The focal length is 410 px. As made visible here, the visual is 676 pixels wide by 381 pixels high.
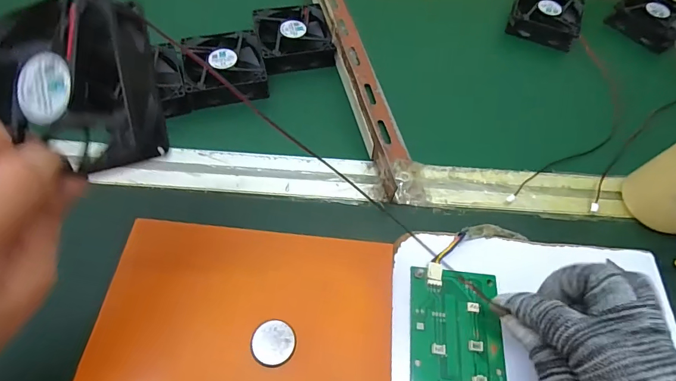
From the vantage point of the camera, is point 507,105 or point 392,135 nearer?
point 392,135

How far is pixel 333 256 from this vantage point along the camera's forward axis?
313mm

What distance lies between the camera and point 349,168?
14.85 inches

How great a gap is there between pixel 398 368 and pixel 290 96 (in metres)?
0.285

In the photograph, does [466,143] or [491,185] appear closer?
[491,185]

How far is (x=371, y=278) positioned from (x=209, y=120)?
22.8cm

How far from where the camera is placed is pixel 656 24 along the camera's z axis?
0.491 meters

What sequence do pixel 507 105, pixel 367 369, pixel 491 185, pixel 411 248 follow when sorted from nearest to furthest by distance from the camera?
1. pixel 367 369
2. pixel 411 248
3. pixel 491 185
4. pixel 507 105

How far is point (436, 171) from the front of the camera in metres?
0.381

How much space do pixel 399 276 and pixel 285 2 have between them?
15.09 inches

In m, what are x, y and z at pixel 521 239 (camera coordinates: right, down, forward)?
(0.152, 0.040, 0.337)

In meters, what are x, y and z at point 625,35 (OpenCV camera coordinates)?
(0.360, -0.194, 0.500)

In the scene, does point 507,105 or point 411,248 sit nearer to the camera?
point 411,248

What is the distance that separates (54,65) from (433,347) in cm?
27.2

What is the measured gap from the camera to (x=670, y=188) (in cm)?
33.2

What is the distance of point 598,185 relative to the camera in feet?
1.235

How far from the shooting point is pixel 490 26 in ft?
1.736

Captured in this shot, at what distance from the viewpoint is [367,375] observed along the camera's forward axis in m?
0.277

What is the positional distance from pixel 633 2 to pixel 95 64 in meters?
0.623

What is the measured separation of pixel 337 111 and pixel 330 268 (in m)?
0.202

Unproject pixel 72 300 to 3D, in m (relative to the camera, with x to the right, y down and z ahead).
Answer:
(-0.221, 0.092, 0.345)

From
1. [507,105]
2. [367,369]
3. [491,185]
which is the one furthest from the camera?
[507,105]

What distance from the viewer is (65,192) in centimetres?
18.2
